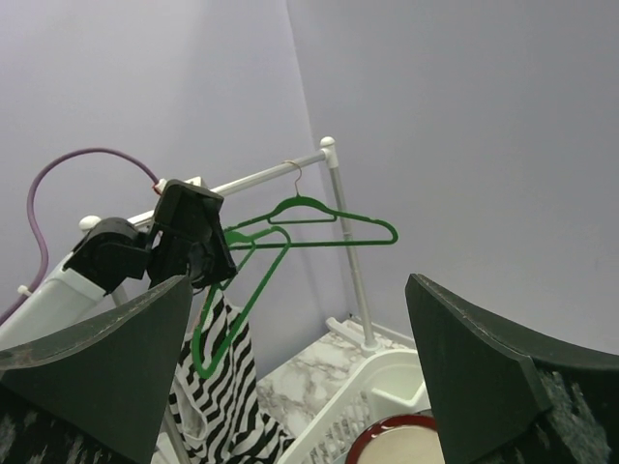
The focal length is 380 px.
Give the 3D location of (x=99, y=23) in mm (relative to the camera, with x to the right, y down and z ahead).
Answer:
(-400, -395, 704)

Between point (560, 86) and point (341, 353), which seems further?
point (341, 353)

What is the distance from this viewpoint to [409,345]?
1020 mm

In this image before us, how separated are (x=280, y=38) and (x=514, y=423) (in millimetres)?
1032

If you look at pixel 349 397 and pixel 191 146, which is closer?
pixel 349 397

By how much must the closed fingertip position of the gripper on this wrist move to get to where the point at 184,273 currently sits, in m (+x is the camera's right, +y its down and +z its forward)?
(-0.148, 0.027, 0.308)

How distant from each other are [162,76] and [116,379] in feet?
2.709

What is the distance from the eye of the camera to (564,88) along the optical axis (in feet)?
1.860

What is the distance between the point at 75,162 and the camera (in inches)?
27.93

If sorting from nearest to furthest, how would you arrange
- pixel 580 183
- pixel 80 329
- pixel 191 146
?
pixel 80 329 → pixel 580 183 → pixel 191 146

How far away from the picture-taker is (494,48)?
0.619 m

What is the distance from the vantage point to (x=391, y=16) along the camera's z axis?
2.428ft

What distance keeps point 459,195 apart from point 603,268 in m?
0.271

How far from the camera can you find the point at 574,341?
69.8 cm

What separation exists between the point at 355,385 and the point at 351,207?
1.601 ft

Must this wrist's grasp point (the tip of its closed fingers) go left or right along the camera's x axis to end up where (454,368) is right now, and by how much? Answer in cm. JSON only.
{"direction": "right", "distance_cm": 4.4}

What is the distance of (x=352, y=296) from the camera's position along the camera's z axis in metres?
1.196

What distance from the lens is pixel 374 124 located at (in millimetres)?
874

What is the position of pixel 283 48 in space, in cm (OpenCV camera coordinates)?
(-7.1, -47.0, 95.7)

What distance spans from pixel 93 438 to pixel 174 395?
56.5 cm

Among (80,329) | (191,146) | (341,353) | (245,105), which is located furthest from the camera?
(341,353)

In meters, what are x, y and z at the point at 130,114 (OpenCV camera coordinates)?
(-0.365, -0.240, 0.756)

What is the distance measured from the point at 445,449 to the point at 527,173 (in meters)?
0.663

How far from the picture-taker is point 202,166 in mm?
864

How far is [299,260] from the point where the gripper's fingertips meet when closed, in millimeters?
930

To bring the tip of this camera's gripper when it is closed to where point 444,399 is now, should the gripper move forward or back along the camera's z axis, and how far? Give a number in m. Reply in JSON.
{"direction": "back", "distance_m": 0.042}

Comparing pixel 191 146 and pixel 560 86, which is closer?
pixel 560 86
